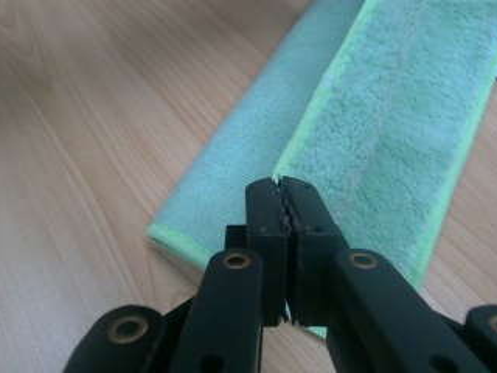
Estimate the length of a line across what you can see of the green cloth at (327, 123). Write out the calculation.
Real span ≈ 12.7 cm
Edge pixels: (247, 93), (458, 172)
Apparent span = sqrt((458 - 247)^2 + (172 - 93)^2) = 225 px
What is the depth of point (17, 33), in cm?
25.6
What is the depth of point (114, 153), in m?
0.202
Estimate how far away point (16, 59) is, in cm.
24.3
